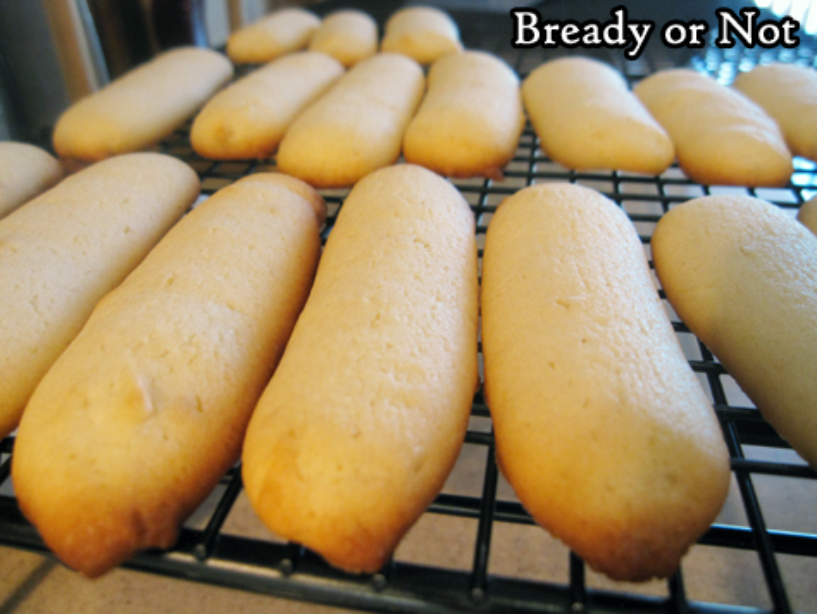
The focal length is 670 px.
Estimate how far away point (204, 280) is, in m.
0.125
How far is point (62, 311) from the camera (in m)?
0.129
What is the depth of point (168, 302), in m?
0.119
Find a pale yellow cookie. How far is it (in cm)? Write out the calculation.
Position in the image: (371, 375)
Edge pixels: (323, 554), (430, 171)
Span in the image = √((430 - 323)² + (554 - 171)²) = 398 px
Actual span ≈ 6.3 cm
Distance = focal length × actual span / span in the image = 670 × 6.3 / 398 = 10.6 cm
